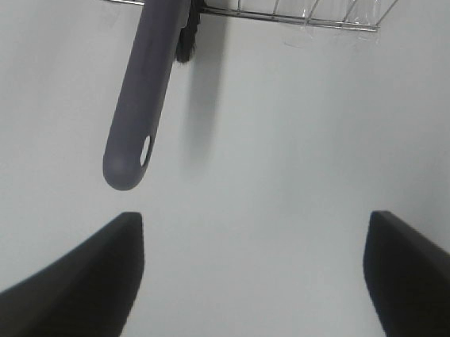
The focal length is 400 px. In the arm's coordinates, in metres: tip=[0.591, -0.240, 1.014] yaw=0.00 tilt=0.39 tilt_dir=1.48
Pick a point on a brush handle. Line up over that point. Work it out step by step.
Brush handle: pixel (151, 87)
Spot straight below the gripper: (236, 173)
Gap right in the image ≈ -0.062 m
Gap up in the image ≈ 0.069 m
Image right, in the arm's axes = (cos(yaw), sin(yaw)) = (cos(0.00), sin(0.00)) = (1.000, 0.000)
Image up, in the arm's axes = (-sin(yaw), cos(yaw)) = (0.000, 1.000)
Move = gap right · image right + gap up · image up = -0.062 · (1.000, 0.000) + 0.069 · (0.000, 1.000) = (-0.062, 0.069) m
Target = tip + move = (0.591, -0.240) + (-0.062, 0.069) = (0.529, -0.171) m
Length of the move = √((-0.062)² + 0.069²) = 0.093 m
Lined up already (within 0.02 m)? 0.093 ≥ 0.02, so no
